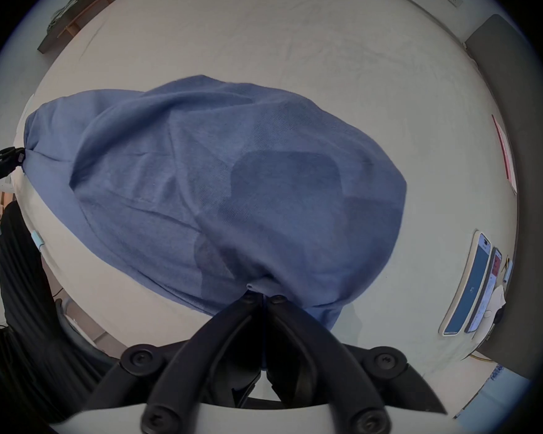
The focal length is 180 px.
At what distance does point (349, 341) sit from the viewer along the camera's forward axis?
0.442ft

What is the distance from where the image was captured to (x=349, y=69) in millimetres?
134

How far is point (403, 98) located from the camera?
0.135 metres

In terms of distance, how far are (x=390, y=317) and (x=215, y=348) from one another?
173mm

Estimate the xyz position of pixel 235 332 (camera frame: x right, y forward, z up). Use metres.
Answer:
(-0.016, 0.065, -0.050)

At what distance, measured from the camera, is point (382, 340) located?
0.133 meters

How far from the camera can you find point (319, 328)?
6.6 cm

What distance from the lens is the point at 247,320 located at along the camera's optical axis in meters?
0.076

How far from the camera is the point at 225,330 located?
63 mm

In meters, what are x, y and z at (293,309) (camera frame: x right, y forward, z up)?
(0.011, 0.081, -0.047)

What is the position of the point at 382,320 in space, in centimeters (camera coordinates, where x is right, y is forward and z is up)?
(11.1, 13.4, -10.4)

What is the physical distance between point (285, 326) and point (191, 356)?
4.3 cm

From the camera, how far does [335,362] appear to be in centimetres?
4.5

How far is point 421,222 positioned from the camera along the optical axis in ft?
0.426
